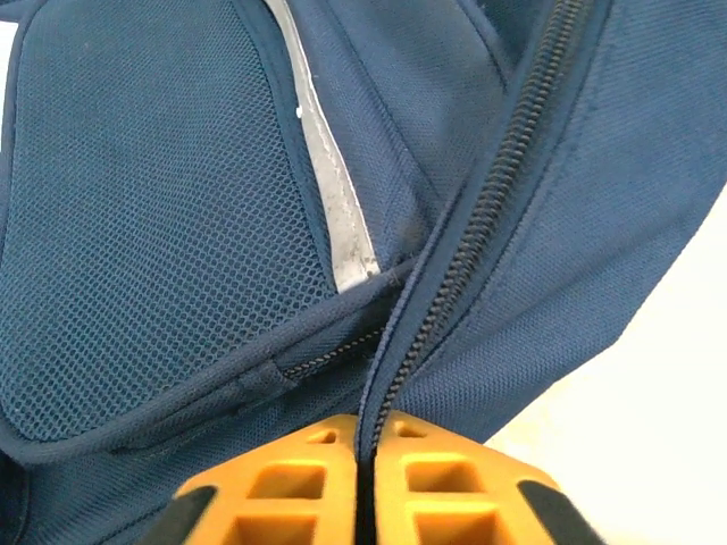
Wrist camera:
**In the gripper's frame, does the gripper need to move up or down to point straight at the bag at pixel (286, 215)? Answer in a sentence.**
In the gripper's own frame, the vertical direction toward the bag at pixel (286, 215) is up.

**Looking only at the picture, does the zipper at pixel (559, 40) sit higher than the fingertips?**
Yes.

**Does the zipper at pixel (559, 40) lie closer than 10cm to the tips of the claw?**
Yes

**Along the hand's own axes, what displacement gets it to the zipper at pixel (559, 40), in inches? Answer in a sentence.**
The fingertips will meet the zipper at pixel (559, 40) after a gripper-frame move of 1.4in to the right, 2.9in up and 0.9in forward.

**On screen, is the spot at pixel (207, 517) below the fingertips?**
Yes.

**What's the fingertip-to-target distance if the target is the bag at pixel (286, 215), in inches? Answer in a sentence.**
Measured at the fingertips, my distance to the bag at pixel (286, 215) is 2.3in.

